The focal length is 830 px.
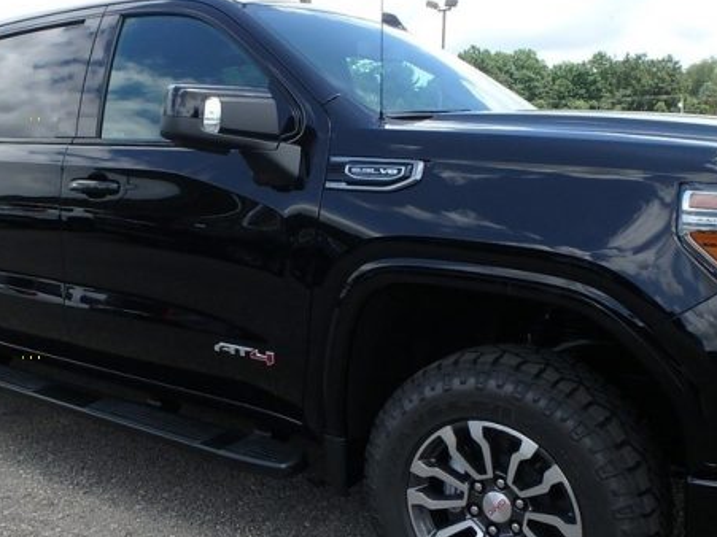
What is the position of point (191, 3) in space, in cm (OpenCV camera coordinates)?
(-61, -96, 303)

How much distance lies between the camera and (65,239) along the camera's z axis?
10.5ft

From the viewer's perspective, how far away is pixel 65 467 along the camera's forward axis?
3.62 meters

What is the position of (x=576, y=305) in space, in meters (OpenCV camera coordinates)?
(0.55, 0.09, 2.10)

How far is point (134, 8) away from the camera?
3.21m

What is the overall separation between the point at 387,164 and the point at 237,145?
0.50 meters

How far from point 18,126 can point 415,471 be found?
2.36 m

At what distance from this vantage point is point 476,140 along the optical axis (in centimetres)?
228

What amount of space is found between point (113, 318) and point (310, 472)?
0.97 metres

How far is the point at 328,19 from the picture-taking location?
10.6 feet

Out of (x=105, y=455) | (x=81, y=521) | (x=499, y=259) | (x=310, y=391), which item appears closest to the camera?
(x=499, y=259)

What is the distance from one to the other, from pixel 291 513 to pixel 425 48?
6.55 ft

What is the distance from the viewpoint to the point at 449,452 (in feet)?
7.68

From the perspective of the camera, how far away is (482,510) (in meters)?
2.32

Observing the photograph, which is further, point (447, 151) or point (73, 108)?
point (73, 108)

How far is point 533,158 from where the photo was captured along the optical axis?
2189mm

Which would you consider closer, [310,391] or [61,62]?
[310,391]

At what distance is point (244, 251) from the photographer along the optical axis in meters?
2.67

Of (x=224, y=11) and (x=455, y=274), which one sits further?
(x=224, y=11)

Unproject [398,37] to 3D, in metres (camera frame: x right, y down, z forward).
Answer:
(0.16, -0.96, 3.48)

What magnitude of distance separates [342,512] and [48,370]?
4.67 ft

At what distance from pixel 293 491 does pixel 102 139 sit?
5.23ft

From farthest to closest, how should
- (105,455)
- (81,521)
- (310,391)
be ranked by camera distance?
(105,455) > (81,521) > (310,391)
